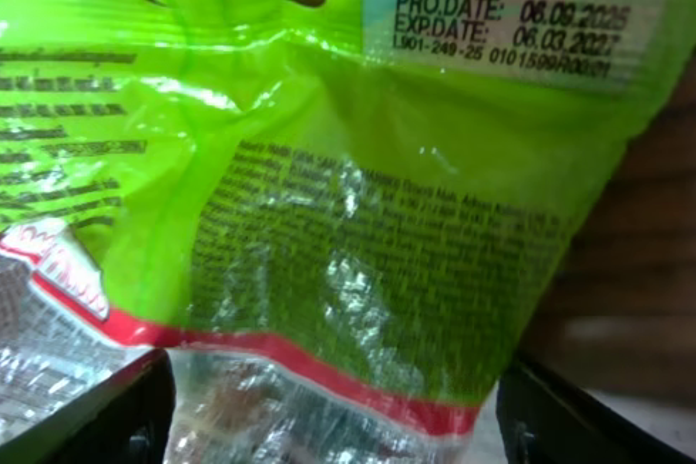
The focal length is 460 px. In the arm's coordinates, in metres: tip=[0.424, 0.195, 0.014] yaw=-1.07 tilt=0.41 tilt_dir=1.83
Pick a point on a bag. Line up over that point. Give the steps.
Bag: at (352, 167)
Going straight down, the gripper lands at: (332, 375)
Gap right in the image ≈ 0.004 m
Gap up in the image ≈ 0.045 m
Image right, in the arm's axes = (cos(yaw), sin(yaw)) = (cos(-1.07), sin(-1.07)) = (0.480, -0.877)
Image up, in the arm's axes = (-sin(yaw), cos(yaw)) = (0.877, 0.480)
Move = gap right × image right + gap up × image up = 0.004 × (0.480, -0.877) + 0.045 × (0.877, 0.480) = (0.041, 0.018) m
Goal = tip + move = (0.424, 0.195) + (0.041, 0.018) = (0.465, 0.213) m
Length of the move = √(0.041² + 0.018²) = 0.045 m
Lined up already (within 0.02 m)? 0.045 ≥ 0.02, so no
